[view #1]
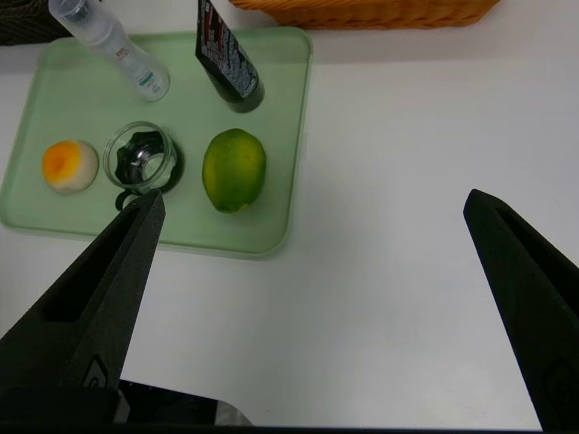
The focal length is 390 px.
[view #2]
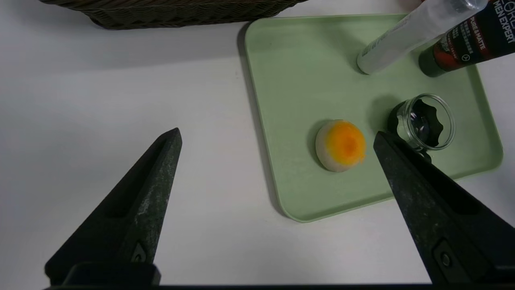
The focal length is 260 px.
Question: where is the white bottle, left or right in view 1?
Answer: left

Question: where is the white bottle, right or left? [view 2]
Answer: right

